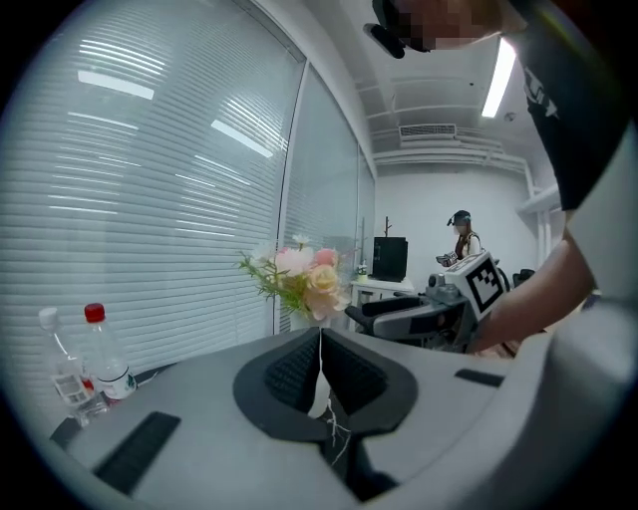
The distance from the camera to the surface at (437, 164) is 218.4 cm.
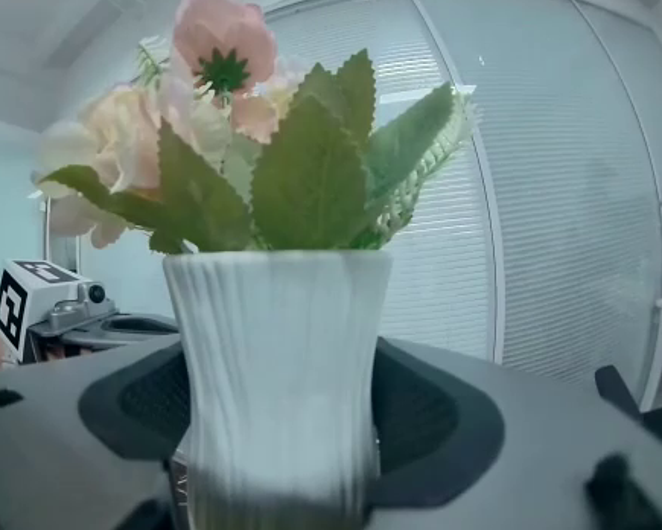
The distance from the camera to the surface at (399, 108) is 72.7 cm.
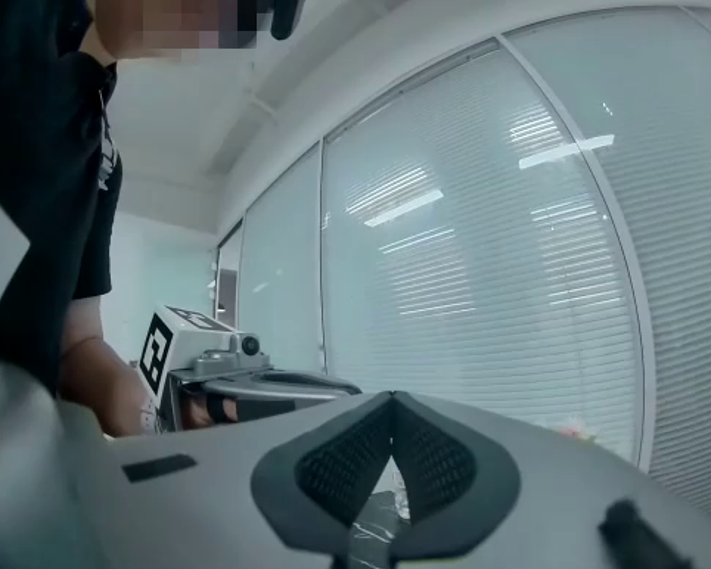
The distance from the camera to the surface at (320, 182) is 118.4 cm.
